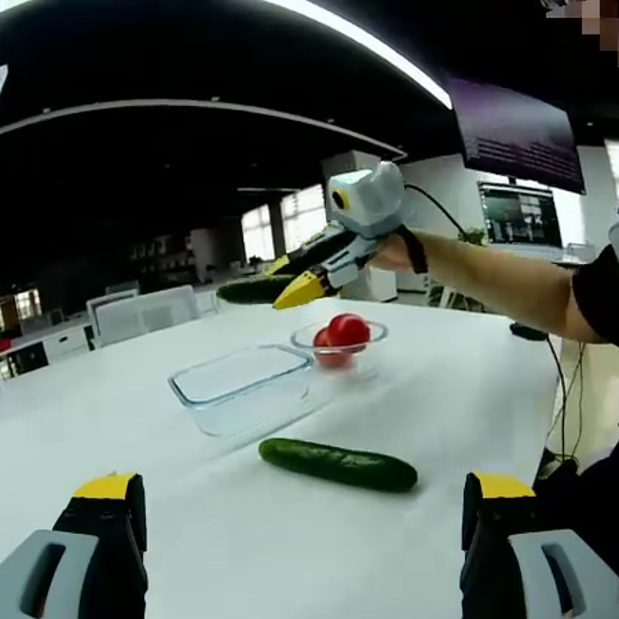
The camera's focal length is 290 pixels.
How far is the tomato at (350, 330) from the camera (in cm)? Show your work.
Physical size: about 6.4 cm
Edges: (328, 330), (369, 330)
Apparent size = 369 - 328 = 41 px
Distance from the camera = focal length * physical size / apparent size = 290 * 6.4 / 41 = 45.3 cm
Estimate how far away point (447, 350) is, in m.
0.52
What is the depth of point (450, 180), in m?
3.85
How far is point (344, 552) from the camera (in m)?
0.17
